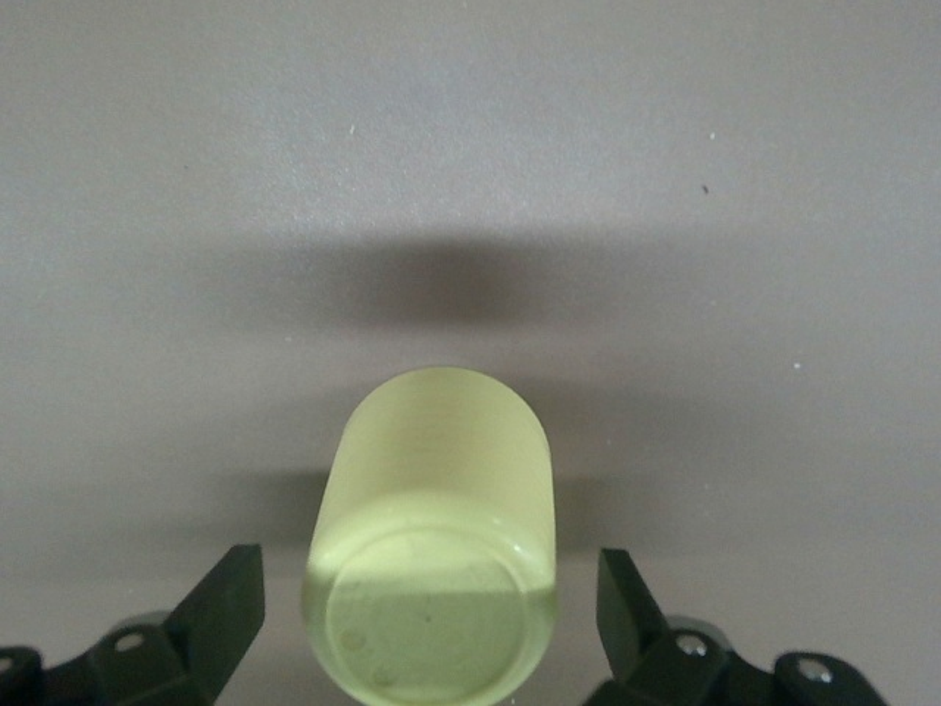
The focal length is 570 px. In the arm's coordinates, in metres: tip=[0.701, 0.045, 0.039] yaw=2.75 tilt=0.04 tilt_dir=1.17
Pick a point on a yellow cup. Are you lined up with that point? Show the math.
Yellow cup: at (430, 602)
Spot straight below the gripper: (436, 562)
Error right in the image ≈ 0.001 m
Error up in the image ≈ 0.014 m (measured parallel to the ground, though from here the point appears below the landing spot)
Image right, in the arm's axes = (cos(yaw), sin(yaw)) = (cos(2.75), sin(2.75)) = (-0.924, 0.382)
Image up, in the arm's axes = (-sin(yaw), cos(yaw)) = (-0.382, -0.924)
Move = error right × image right + error up × image up = 0.001 × (-0.924, 0.382) + 0.014 × (-0.382, -0.924) = (-0.006, -0.013) m
Target = tip + move = (0.701, 0.045) + (-0.006, -0.013) = (0.695, 0.032) m
Length of the move = √((-0.006)² + (-0.013)²) = 0.014 m
Lined up (within 0.02 m)? 0.014 < 0.02, so yes
